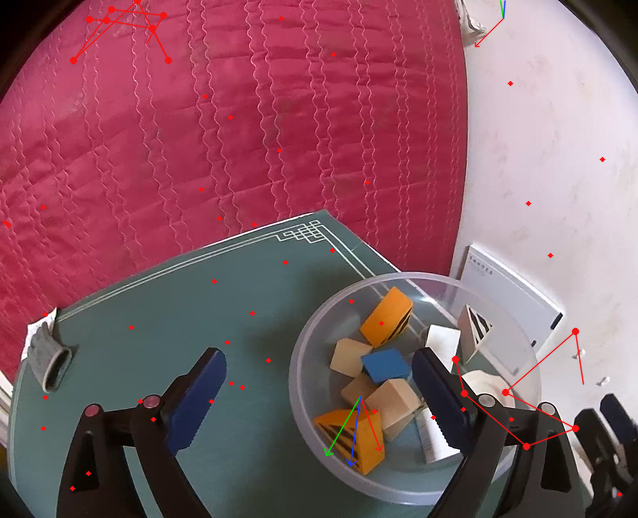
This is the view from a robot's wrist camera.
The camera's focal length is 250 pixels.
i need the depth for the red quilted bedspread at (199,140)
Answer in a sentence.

Along the camera's viewing axis, the red quilted bedspread at (199,140) is 0.319 m out.

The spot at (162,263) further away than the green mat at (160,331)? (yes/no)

Yes

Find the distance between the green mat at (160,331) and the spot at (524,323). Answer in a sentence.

The vector from the green mat at (160,331) to the spot at (524,323) has a length of 0.915 m.

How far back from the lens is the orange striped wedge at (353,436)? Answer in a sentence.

From the lens, the orange striped wedge at (353,436) is about 0.137 m away.

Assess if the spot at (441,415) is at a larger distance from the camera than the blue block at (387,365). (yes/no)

No

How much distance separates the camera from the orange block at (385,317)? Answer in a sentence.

In this image, the depth of the orange block at (385,317) is roughly 0.230 m.

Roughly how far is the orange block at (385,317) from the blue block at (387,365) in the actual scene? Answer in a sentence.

Measured in 3D, the distance from the orange block at (385,317) to the blue block at (387,365) is 0.052 m.

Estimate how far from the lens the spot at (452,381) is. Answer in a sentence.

From the viewpoint of this photo, the spot at (452,381) is 0.079 m away.

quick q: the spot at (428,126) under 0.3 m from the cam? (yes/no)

No

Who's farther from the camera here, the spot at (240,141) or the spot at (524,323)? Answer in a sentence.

Comparing how far the spot at (240,141) and the spot at (524,323) are from the camera, the farther is the spot at (524,323).

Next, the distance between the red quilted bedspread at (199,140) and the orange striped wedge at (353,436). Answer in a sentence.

The straight-line distance between the red quilted bedspread at (199,140) and the orange striped wedge at (353,436) is 0.437 m.

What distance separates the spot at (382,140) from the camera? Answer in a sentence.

The spot at (382,140) lies at roughly 0.455 m from the camera.

